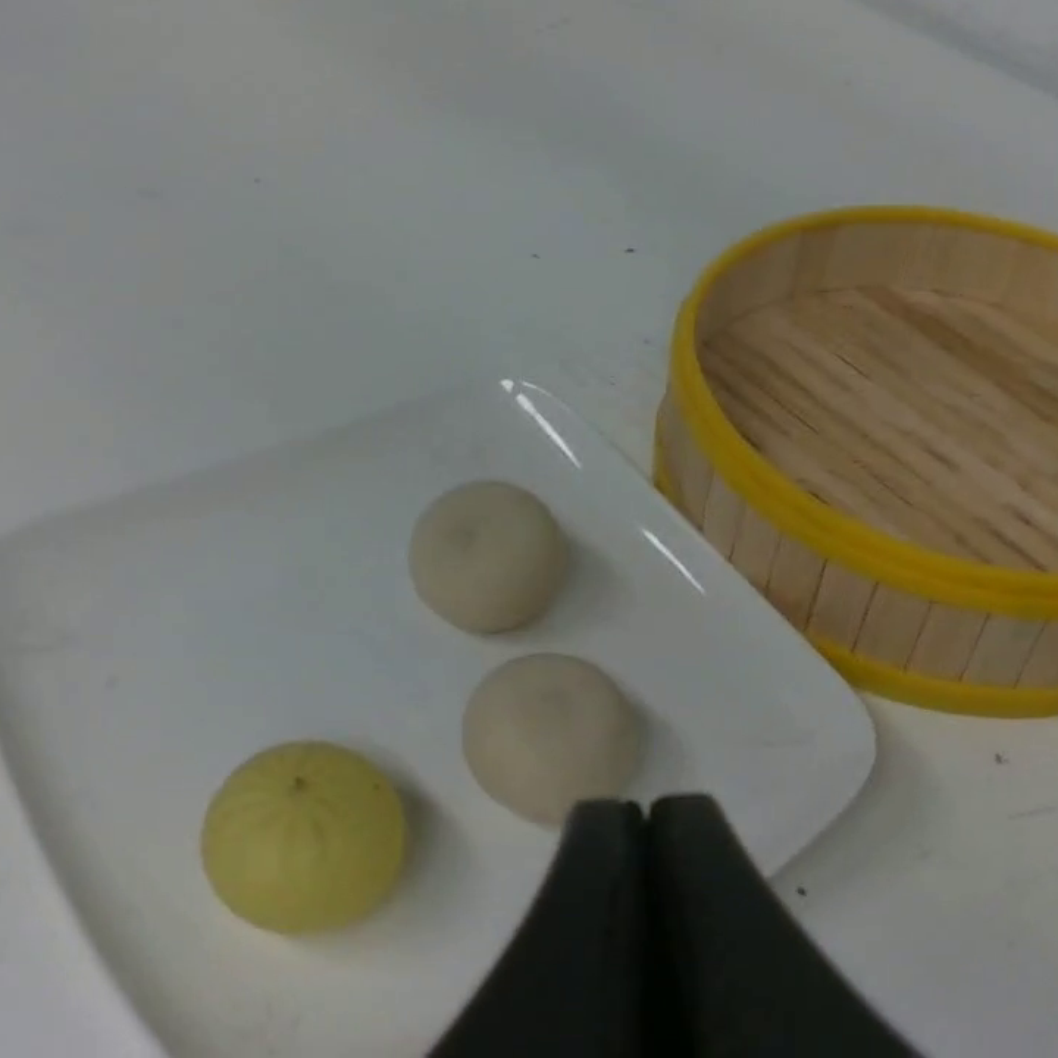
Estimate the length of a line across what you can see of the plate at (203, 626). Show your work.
Real size ≈ 24.1 cm
Opposite edges: (58, 875), (705, 542)
Apparent size = √((705 − 58)² + (875 − 542)²) = 728 px
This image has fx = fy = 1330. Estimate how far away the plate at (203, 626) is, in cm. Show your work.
Distance from the camera = focal length × real size ÷ apparent size = 1330 × 24.1 ÷ 728 = 44.0 cm
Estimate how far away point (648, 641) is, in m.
0.471
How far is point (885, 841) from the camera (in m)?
0.429
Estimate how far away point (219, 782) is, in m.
0.415
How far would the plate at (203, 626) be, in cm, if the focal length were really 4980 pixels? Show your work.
Distance from the camera = focal length × real size ÷ apparent size = 4980 × 24.1 ÷ 728 = 164.9 cm
